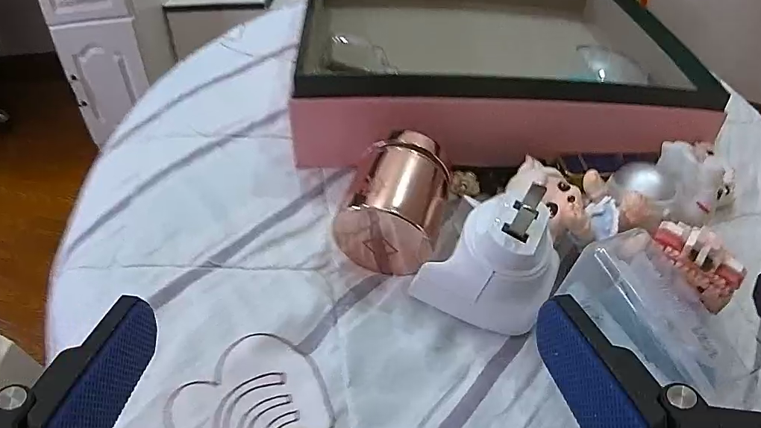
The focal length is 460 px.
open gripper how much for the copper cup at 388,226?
4.2 centimetres.

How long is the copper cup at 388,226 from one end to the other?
6.7 centimetres.

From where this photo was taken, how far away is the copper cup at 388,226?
18.7 centimetres.

